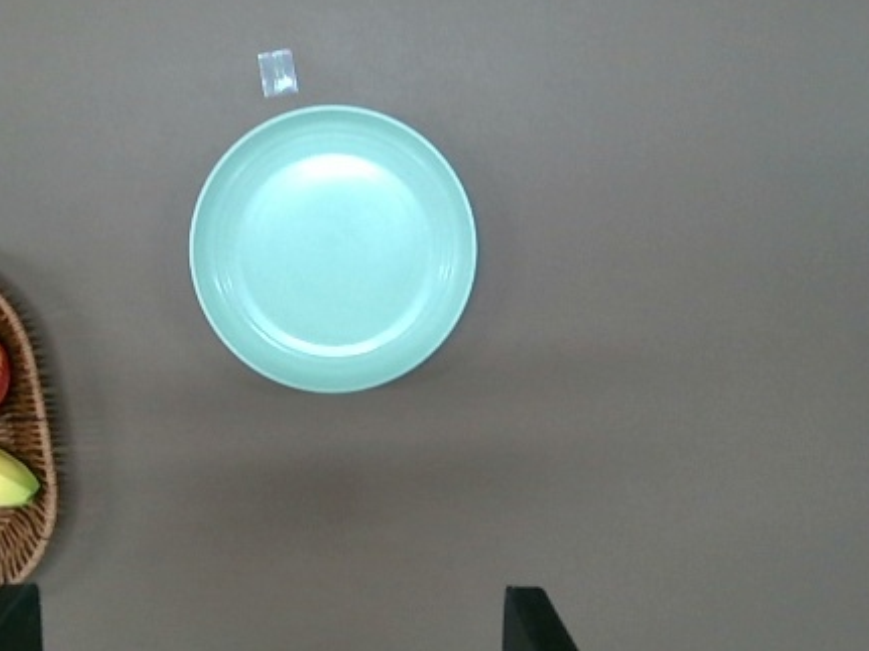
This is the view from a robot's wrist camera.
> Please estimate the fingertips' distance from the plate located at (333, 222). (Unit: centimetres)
41.1 cm.
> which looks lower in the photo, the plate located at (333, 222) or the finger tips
The finger tips.
